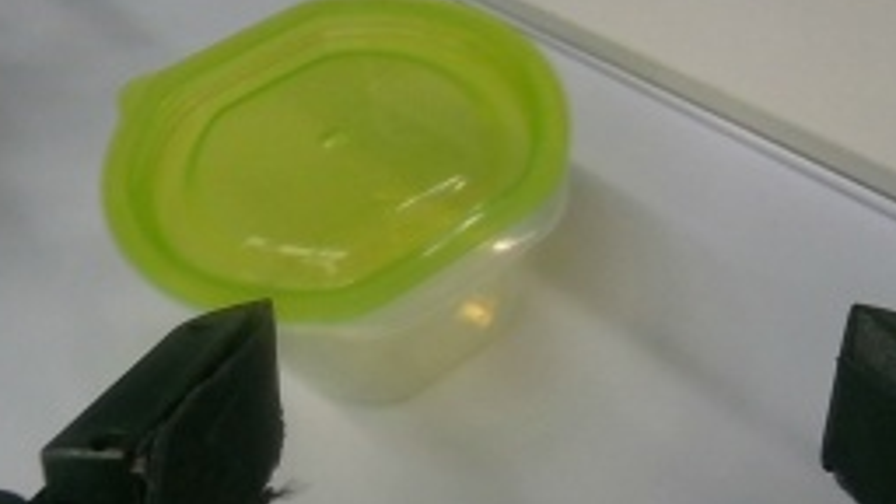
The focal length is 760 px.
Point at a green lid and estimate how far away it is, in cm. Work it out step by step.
Pixel: (337, 148)
Edges: (127, 254), (543, 61)
Apparent size = √((543 − 127)² + (254 − 61)²) = 459 px
True size ≈ 10.1 cm
Depth = focal length × true size ÷ apparent size = 760 × 10.1 ÷ 459 = 16.7 cm
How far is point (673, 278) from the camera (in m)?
0.21
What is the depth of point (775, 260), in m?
0.21
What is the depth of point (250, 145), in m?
0.18
